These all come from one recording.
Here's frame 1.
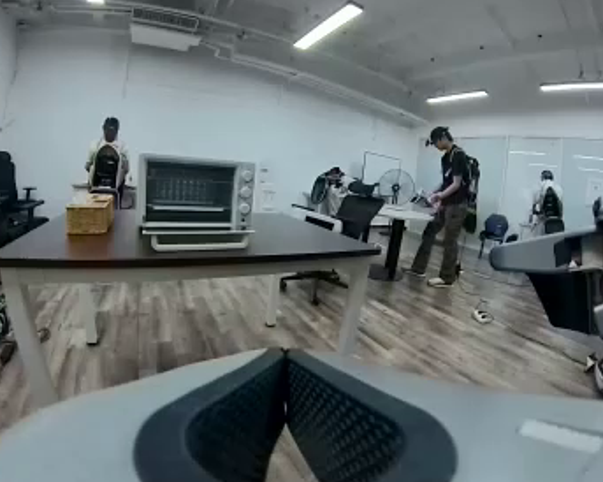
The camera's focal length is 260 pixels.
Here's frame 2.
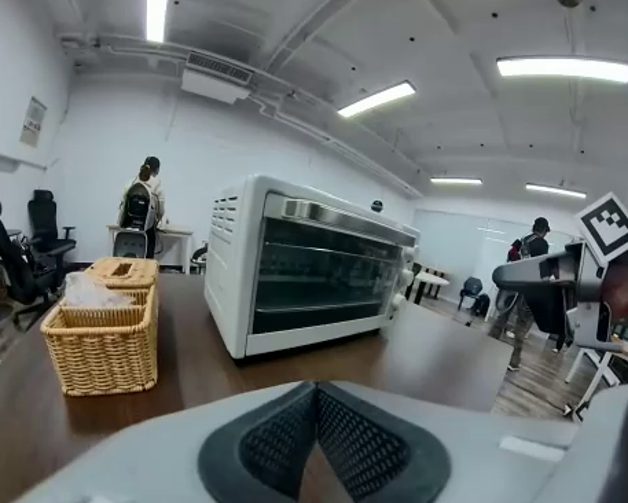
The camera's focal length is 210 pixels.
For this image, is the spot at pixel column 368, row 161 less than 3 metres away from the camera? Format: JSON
{"estimate": false}
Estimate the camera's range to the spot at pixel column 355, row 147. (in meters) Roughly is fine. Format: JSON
{"estimate_m": 4.5}
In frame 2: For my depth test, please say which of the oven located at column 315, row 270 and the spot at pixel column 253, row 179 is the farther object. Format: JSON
{"estimate": "oven located at column 315, row 270"}
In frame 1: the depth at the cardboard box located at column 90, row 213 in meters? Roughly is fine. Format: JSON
{"estimate_m": 0.7}
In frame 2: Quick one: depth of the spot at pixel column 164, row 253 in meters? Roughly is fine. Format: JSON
{"estimate_m": 2.8}
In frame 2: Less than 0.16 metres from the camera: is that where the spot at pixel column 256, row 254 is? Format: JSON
{"estimate": false}
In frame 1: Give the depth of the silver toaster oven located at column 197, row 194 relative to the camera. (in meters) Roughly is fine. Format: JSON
{"estimate_m": 0.9}
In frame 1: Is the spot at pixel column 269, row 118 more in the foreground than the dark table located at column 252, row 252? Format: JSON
{"estimate": false}
